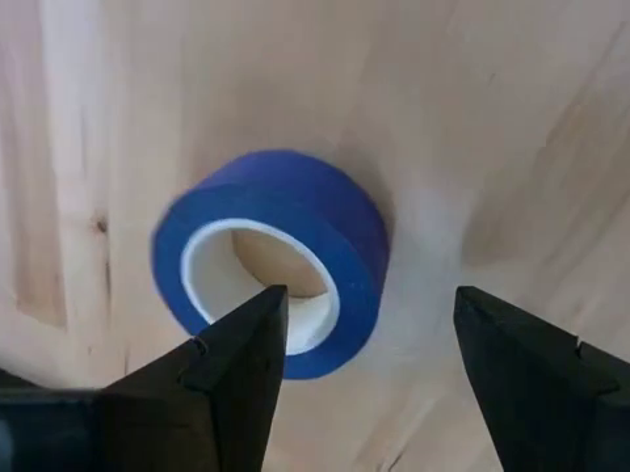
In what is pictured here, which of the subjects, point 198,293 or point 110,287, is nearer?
point 198,293

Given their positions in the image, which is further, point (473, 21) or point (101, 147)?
point (101, 147)

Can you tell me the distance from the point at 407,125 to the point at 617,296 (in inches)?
2.82

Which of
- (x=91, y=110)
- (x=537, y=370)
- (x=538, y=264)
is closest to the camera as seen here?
(x=537, y=370)

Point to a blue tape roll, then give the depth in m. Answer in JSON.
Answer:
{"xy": [356, 230], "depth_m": 0.103}

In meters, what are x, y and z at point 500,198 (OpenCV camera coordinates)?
(0.047, -0.009, 0.104)

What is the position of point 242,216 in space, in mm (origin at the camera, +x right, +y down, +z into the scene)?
(-17, -4, 102)

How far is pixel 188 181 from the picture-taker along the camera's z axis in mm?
132

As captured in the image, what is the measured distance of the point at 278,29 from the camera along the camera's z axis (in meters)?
0.102

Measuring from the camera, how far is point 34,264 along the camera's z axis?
0.175m

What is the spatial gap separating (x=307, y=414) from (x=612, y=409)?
0.135 meters

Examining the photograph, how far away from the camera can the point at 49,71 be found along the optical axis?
0.128 metres

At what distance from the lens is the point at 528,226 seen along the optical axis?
0.105 metres

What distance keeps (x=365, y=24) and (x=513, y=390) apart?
8.2 centimetres

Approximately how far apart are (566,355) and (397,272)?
62mm

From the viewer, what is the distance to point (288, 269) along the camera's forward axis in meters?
0.135

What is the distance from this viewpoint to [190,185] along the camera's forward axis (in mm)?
132

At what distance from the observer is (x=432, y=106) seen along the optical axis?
99 millimetres
